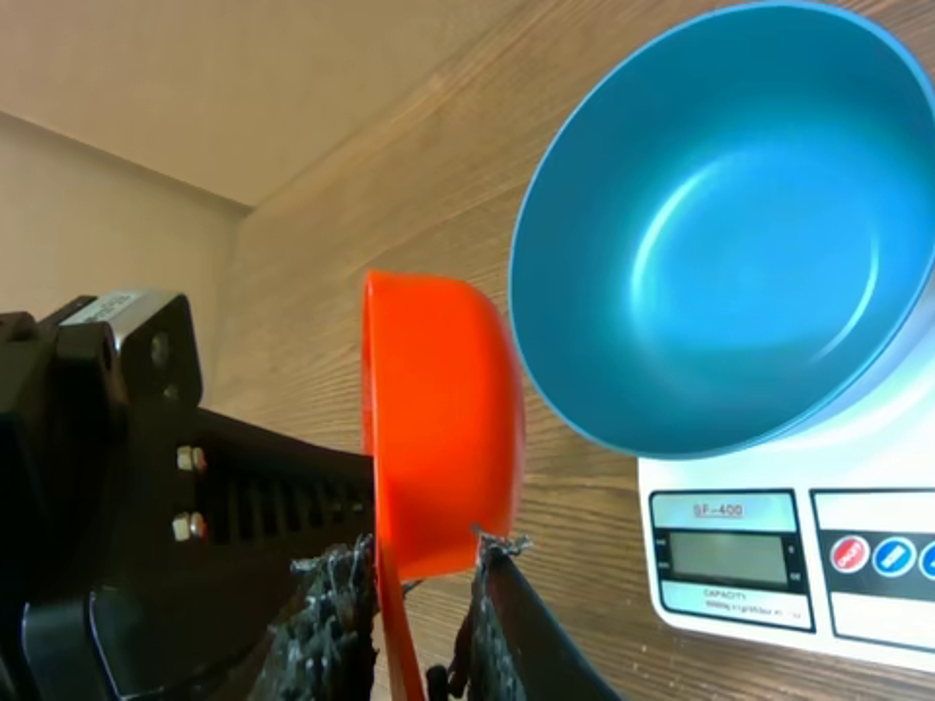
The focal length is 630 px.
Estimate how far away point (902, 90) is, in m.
0.188
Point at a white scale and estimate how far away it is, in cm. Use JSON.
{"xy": [852, 538], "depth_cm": 23.7}
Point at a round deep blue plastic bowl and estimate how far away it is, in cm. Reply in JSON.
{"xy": [735, 211], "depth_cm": 27.8}
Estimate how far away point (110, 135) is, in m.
0.726
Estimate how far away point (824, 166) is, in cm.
25.0
